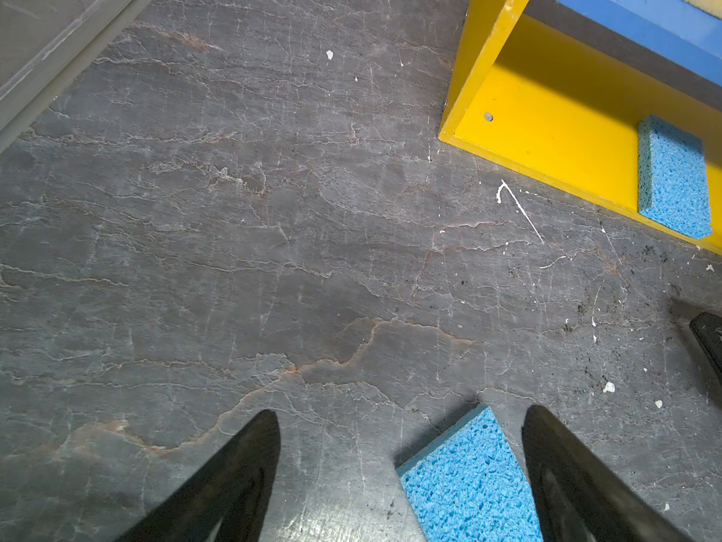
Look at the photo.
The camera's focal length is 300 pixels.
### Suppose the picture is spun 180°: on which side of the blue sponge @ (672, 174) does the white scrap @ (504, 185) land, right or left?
right

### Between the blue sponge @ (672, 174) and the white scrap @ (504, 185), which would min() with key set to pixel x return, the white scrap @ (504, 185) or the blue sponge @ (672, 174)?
the white scrap

